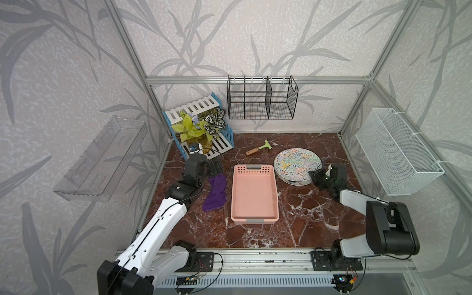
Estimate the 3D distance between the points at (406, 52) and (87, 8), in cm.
125.3
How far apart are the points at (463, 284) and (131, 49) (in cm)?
152.5
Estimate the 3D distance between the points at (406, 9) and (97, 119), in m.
1.296
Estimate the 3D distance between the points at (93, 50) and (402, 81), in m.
1.261
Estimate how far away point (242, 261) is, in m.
0.765
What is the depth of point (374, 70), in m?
0.919
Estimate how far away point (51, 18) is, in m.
0.525
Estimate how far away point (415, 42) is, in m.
0.734
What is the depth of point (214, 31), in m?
0.806
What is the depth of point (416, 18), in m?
0.727
